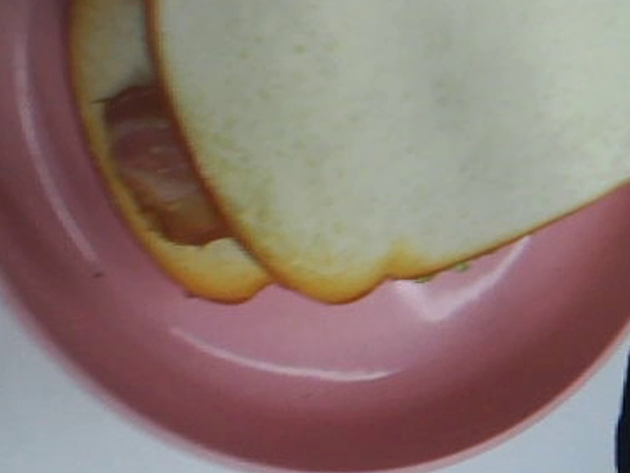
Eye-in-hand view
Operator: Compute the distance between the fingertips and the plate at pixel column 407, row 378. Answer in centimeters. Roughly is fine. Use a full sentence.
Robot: Measured at the fingertips, my distance to the plate at pixel column 407, row 378 is 14 centimetres.
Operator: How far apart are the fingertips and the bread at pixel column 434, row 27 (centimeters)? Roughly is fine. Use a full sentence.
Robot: The distance from the fingertips to the bread at pixel column 434, row 27 is 10 centimetres.
